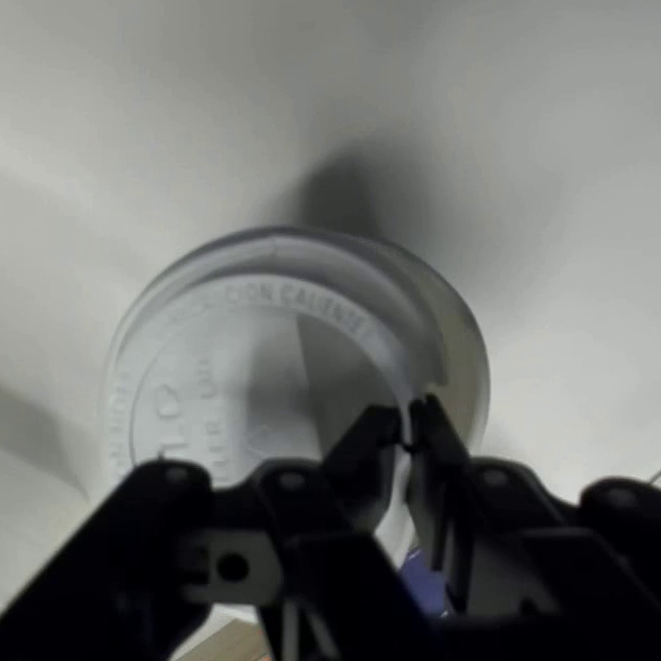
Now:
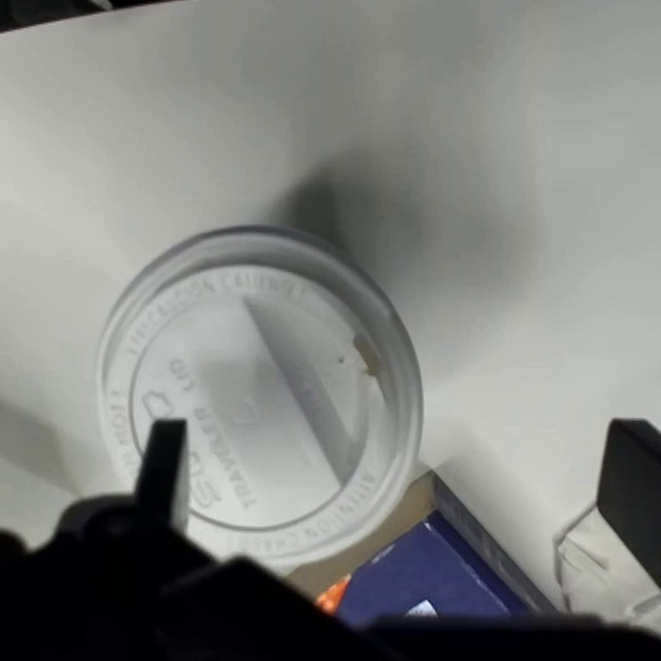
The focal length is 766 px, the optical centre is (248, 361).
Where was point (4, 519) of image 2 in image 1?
out of view
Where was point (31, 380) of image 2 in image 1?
[31, 364]
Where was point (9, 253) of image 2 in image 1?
[9, 226]
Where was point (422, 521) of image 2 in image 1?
hidden
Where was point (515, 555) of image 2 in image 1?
hidden
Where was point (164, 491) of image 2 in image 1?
on the gripper
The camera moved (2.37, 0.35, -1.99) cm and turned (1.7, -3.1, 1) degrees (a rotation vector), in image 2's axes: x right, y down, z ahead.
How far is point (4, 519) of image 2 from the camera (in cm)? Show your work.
Match in image 1: out of view, so can't triangulate
Depth ≈ 34.8 cm
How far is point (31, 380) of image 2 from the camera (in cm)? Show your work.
Match in image 1: (31, 364)
Lens distortion: small
Corrected for the turn = (31, 364) rotated by (-1.7, 3.1, -1) degrees = (75, 390)
Disparity in x = 75 − 31 = 44 px
Pixels from centre = 75 − 248 = -173 px
Depth = (focal length × move right − pixels from centre × move ahead) ÷ disparity = (766 × 2.37 − (-173) × (-1.99)) ÷ 44 = (1815.42 − 344.27) ÷ 44 = 1471.15 ÷ 44 = 33.4 cm
